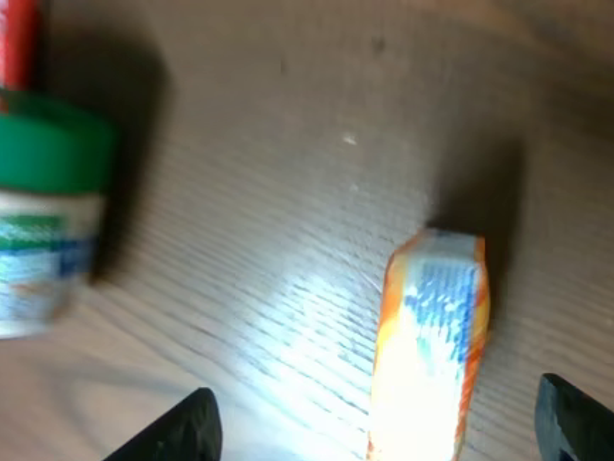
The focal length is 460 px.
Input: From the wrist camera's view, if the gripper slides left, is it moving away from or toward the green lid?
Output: Toward.
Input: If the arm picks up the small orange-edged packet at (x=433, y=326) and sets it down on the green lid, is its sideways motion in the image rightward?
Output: No.
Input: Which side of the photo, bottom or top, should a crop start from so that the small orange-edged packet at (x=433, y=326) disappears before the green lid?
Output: Bottom.
